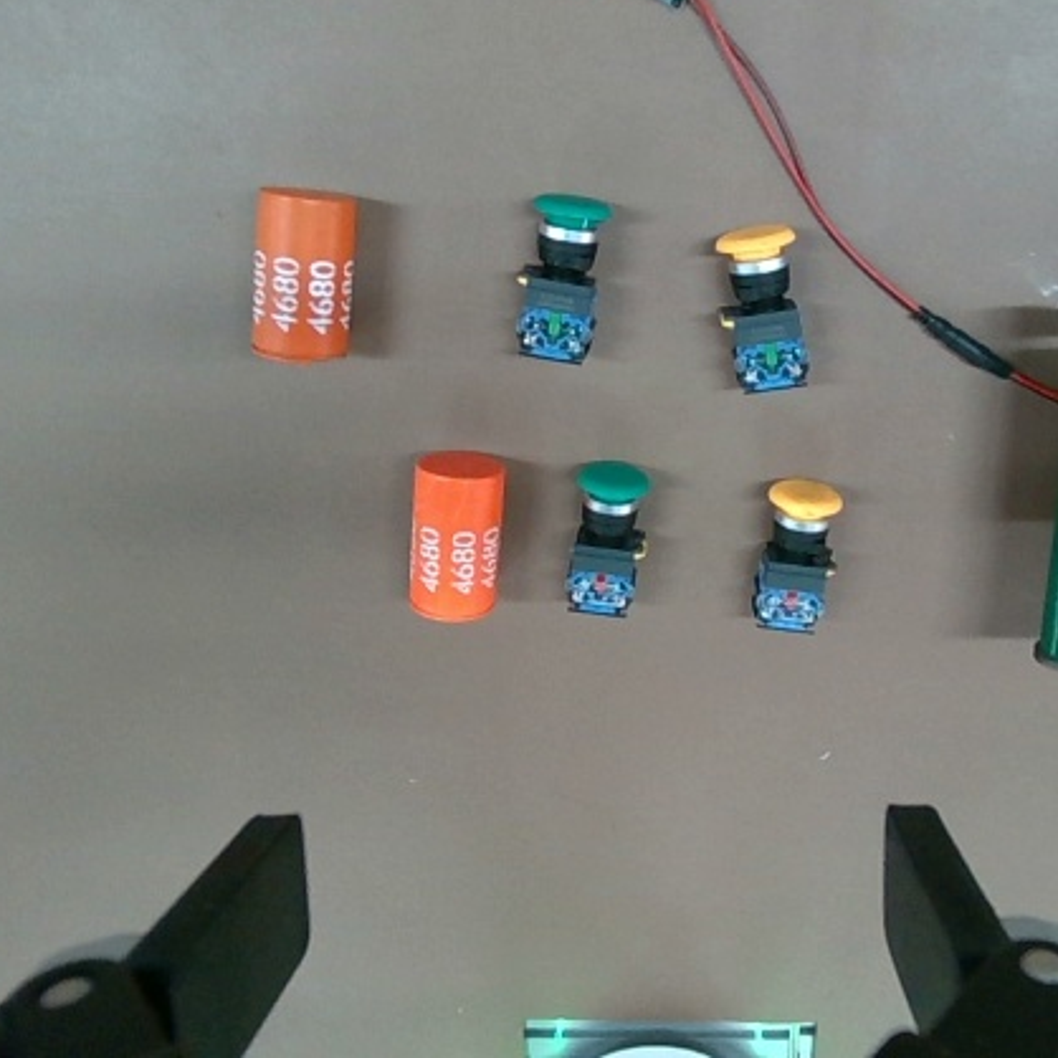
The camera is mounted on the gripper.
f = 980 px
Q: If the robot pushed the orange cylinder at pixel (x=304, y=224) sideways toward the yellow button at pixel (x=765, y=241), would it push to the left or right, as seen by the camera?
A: right
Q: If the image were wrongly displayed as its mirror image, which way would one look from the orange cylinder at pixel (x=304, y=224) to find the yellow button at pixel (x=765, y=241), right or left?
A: left
